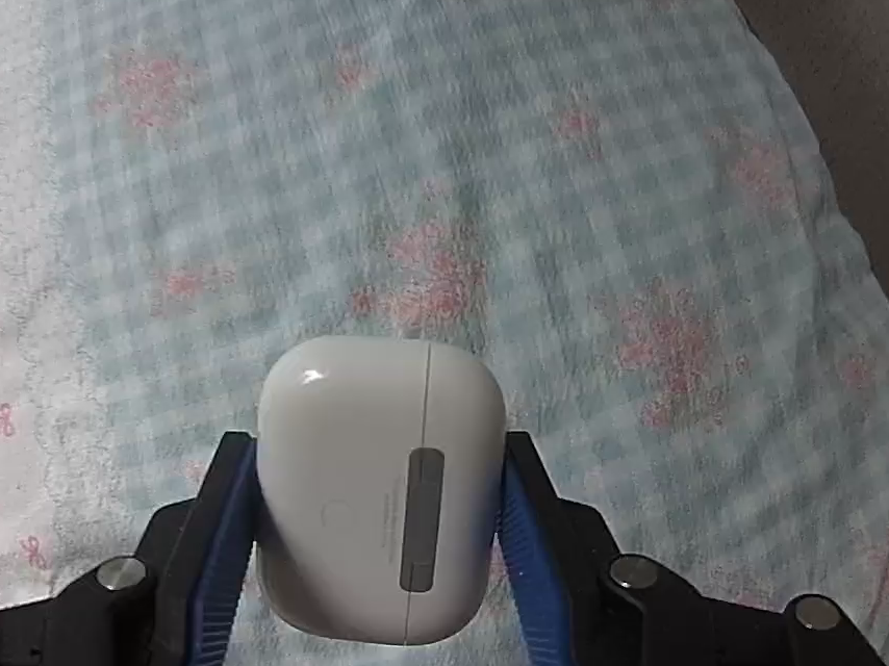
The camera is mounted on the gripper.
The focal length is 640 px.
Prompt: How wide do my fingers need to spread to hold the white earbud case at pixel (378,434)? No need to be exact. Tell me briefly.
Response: Just about 4 centimeters.

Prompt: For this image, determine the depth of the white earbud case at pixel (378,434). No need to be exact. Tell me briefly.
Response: Depth: 10 centimeters.

